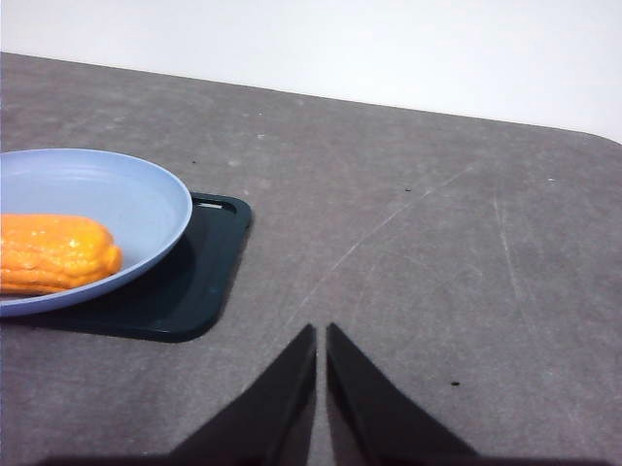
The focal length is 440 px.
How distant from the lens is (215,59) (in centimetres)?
65.6

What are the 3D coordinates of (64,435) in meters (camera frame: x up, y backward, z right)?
(-0.097, -0.208, -0.120)

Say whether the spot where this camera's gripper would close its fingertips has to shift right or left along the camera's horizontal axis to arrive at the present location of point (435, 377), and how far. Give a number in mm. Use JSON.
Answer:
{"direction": "right", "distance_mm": 69}

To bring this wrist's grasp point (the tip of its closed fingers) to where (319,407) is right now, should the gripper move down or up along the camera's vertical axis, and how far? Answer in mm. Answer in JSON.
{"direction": "down", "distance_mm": 66}

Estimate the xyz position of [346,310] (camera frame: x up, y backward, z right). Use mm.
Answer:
(-54, -303, 19)

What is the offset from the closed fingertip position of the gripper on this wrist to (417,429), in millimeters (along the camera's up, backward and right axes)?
(-2, 52, 15)

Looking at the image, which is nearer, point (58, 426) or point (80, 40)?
point (58, 426)

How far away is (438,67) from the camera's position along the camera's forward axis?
2.151ft

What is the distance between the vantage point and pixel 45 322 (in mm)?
258

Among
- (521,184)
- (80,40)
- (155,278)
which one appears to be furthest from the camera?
(80,40)

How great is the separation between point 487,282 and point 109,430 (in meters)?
0.278

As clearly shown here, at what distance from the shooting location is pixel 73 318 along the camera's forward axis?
259 millimetres

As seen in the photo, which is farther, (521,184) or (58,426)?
(521,184)

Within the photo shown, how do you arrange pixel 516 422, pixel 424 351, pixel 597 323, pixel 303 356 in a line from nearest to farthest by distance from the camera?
pixel 303 356 < pixel 516 422 < pixel 424 351 < pixel 597 323

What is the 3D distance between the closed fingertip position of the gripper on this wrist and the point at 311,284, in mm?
197

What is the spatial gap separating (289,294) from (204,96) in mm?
423

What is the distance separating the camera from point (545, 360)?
0.288 metres

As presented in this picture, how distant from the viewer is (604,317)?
13.13 inches

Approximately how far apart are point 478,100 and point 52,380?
658 mm

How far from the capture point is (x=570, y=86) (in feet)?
2.187

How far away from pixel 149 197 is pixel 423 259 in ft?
0.768

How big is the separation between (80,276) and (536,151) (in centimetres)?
59.2

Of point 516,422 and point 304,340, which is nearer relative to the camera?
point 304,340

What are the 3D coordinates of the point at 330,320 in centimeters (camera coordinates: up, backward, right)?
(-6.0, -29.3, 0.8)

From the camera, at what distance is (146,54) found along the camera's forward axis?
655mm

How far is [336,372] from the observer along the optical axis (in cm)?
9.2

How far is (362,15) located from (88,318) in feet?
1.778
